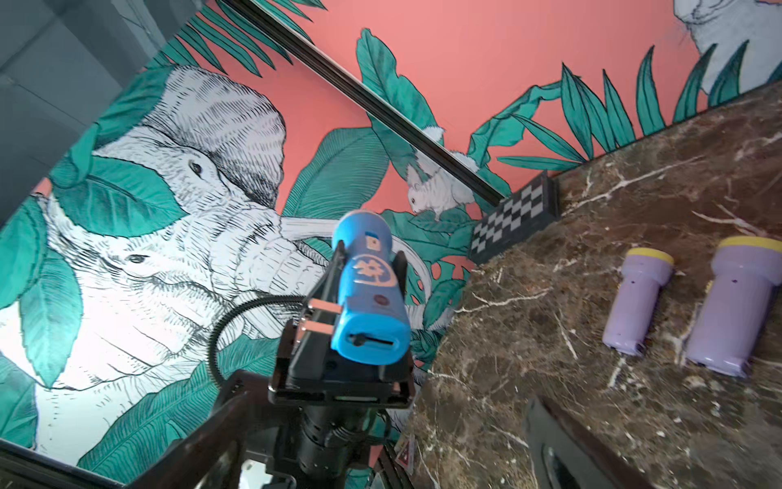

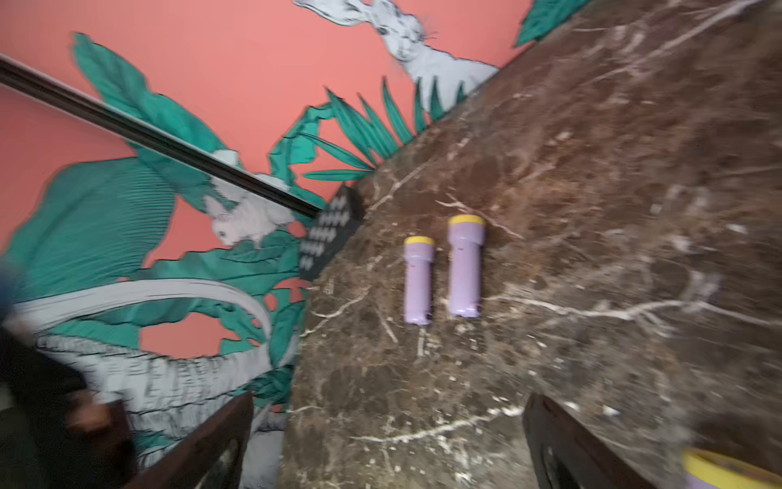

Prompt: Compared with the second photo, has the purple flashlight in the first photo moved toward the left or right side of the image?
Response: Right

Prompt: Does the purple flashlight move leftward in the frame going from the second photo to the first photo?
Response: No

